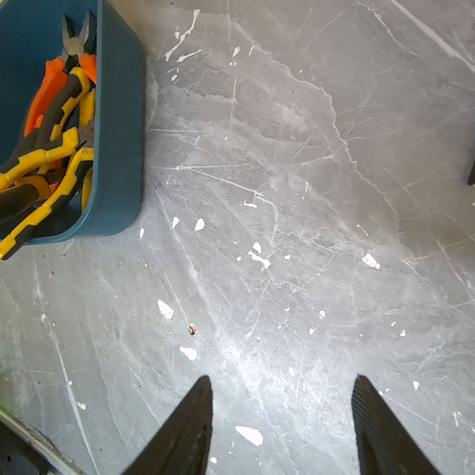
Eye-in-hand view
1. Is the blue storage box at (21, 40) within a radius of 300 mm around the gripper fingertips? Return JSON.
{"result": false}
